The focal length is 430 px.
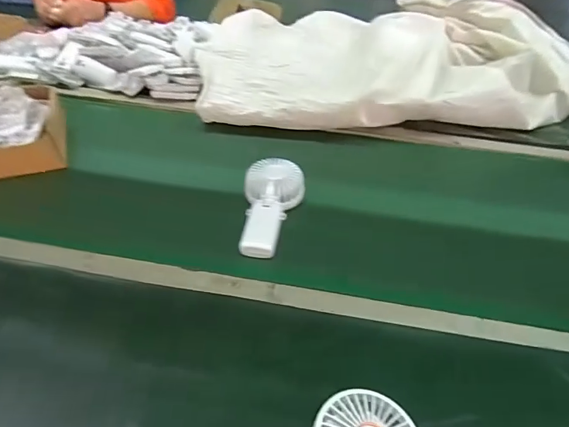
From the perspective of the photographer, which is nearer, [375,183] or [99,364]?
[99,364]

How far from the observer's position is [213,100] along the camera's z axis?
80.4cm

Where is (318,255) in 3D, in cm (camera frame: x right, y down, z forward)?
(5.9, 7.1, 72.4)

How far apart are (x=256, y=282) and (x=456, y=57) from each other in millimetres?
640

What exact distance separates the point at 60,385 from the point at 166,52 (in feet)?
2.460

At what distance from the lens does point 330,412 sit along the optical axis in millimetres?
355

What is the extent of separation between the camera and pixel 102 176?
0.719 m

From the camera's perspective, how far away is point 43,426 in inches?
15.86

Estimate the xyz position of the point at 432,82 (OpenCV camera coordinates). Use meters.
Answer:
(0.276, -0.242, 0.788)

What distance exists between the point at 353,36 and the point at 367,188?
32.2 centimetres

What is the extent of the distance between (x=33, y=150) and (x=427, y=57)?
705 mm

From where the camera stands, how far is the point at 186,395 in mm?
422

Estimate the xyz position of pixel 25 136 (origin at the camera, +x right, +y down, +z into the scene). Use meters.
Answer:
(-0.389, -0.116, 0.662)

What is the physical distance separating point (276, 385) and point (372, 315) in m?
0.137

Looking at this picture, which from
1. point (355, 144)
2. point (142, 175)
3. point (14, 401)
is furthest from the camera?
point (355, 144)

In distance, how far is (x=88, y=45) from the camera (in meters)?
0.938

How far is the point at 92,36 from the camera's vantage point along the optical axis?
3.141 feet

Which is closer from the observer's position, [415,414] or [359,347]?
[415,414]

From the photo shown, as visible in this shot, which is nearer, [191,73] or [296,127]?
[296,127]

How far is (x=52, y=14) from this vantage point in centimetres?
118.9

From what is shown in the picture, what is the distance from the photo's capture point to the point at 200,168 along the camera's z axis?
751mm

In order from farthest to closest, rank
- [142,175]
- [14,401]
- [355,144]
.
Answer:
[355,144] → [142,175] → [14,401]

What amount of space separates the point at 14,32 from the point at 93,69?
282 millimetres
